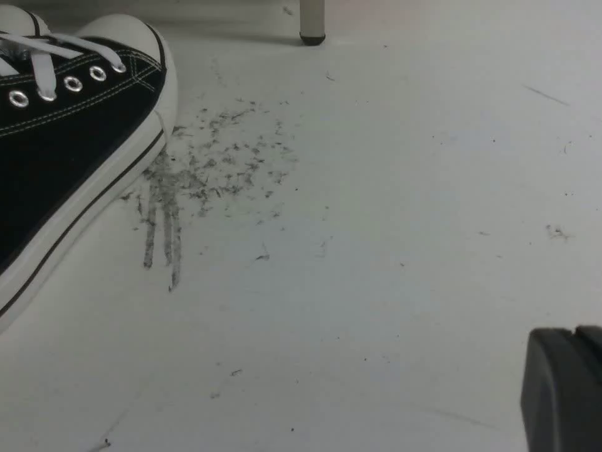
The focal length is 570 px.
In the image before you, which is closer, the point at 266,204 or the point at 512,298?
the point at 512,298

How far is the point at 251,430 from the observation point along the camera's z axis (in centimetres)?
23.3

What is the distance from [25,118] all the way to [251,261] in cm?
13.1

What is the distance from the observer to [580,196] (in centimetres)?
33.0

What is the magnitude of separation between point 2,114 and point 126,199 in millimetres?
81

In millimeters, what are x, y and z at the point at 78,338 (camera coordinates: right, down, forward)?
(-103, 52, 270)

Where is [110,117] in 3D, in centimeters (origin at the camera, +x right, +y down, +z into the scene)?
(-10.8, -6.2, 33.0)

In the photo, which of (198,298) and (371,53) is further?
(371,53)

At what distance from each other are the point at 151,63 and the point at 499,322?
0.262 m

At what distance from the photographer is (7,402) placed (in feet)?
0.810

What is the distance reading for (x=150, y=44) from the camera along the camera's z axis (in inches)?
15.11

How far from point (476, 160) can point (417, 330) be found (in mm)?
144

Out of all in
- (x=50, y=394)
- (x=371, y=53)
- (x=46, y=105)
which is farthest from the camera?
(x=371, y=53)

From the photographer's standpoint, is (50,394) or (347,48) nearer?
(50,394)

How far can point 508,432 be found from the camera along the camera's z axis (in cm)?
22.7

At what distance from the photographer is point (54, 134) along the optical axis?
0.299 meters

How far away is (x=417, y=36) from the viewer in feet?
1.619

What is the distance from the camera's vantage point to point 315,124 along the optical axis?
39.4cm

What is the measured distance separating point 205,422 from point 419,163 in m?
0.207

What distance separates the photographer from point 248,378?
0.822 feet

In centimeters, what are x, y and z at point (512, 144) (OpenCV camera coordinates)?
(14.0, -5.4, 37.1)

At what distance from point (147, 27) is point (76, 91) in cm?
10.6

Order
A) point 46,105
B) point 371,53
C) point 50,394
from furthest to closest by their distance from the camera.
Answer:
point 371,53 > point 46,105 > point 50,394
